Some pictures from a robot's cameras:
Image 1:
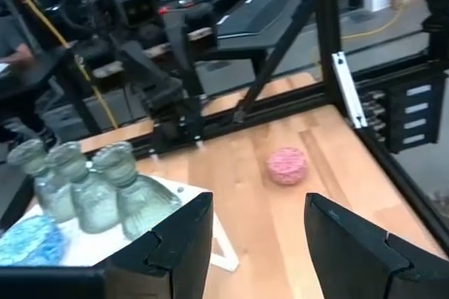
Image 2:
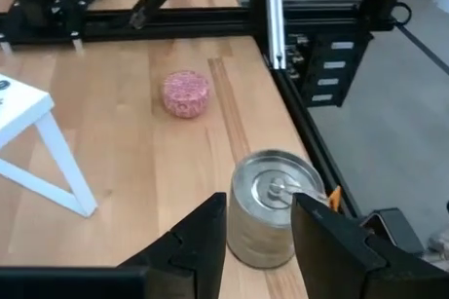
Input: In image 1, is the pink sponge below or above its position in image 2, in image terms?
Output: below
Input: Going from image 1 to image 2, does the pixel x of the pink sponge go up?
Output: no
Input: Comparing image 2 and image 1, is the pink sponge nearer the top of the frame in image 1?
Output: no
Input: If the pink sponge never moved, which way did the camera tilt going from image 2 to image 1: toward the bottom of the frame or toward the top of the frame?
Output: toward the top of the frame
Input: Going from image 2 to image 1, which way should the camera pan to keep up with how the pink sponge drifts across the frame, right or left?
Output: right
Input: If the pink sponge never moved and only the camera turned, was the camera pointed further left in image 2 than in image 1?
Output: no
